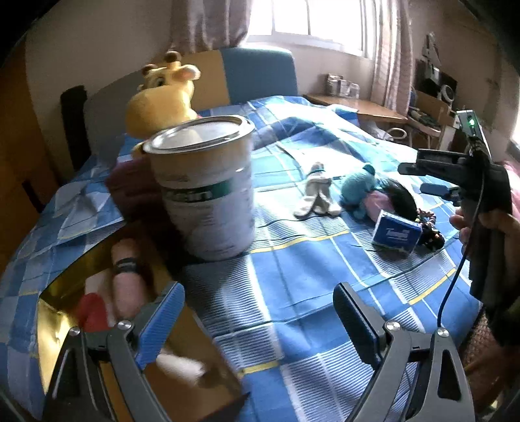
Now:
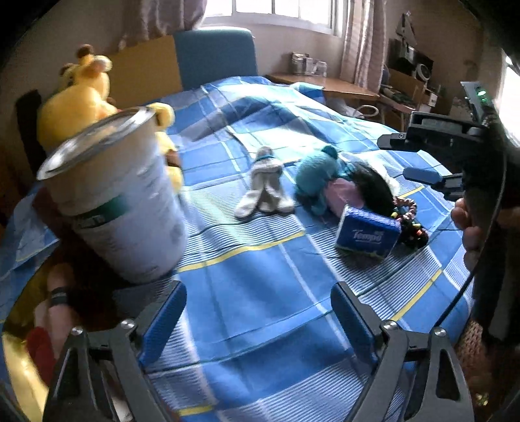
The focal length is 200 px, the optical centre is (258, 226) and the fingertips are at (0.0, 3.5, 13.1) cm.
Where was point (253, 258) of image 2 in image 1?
[311, 246]
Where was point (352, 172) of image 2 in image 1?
[385, 186]
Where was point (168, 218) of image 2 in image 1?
[249, 209]
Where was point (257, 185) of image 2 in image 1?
[311, 192]
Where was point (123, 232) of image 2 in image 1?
[218, 211]
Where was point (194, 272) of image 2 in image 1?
[264, 254]
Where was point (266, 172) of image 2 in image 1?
[319, 182]
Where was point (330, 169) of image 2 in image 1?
[369, 183]
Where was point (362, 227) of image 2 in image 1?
[393, 226]
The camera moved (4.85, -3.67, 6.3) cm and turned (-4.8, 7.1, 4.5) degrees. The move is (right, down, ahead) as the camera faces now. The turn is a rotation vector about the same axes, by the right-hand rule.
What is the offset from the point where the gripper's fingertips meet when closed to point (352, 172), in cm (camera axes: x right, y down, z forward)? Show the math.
In image 1: (385, 186)
Lens distortion: too large to triangulate
Estimated depth ≈ 25.5 cm
Right of the camera ≈ 13.4 cm
Down from the camera ≈ -7.7 cm
Offset = (right, down, depth) - fingertips = (13.4, -7.7, 25.5) - (0.0, 3.5, 13.1) = (13.4, -11.2, 12.4) cm
Between the fingers? no
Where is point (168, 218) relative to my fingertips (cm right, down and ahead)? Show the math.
In image 1: (249, 209)
Lens distortion: too large to triangulate
Estimated depth ≈ 19.1 cm
Right of the camera ≈ -9.2 cm
Down from the camera ≈ -0.8 cm
Offset = (right, down, depth) - fingertips = (-9.2, -0.8, 19.1) - (0.0, 3.5, 13.1) = (-9.2, -4.3, 6.0) cm
Between the fingers? no
